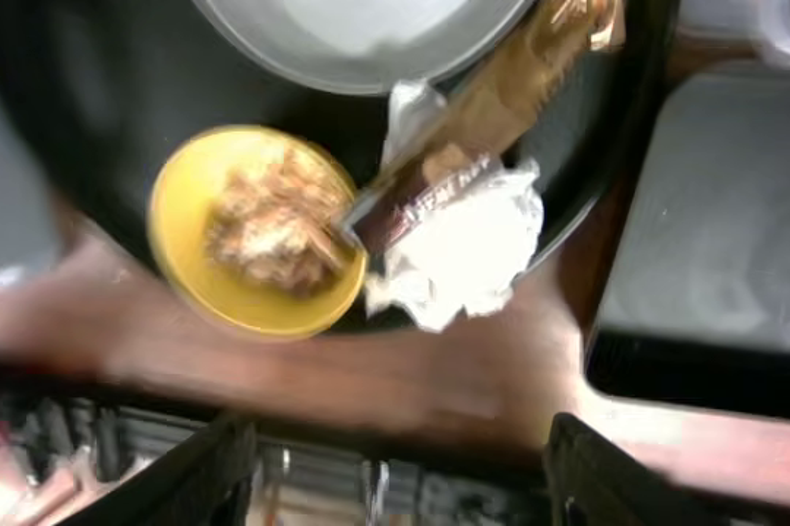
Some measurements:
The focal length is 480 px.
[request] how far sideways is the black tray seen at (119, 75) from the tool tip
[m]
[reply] 0.164 metres to the left
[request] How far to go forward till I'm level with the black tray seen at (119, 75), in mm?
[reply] 222 millimetres
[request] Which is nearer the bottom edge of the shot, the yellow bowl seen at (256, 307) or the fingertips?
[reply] the fingertips
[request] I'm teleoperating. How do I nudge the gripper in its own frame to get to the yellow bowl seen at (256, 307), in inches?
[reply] 3.4 inches to the left, then 2.9 inches down, then 7.0 inches forward
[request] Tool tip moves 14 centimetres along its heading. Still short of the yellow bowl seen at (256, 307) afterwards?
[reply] yes
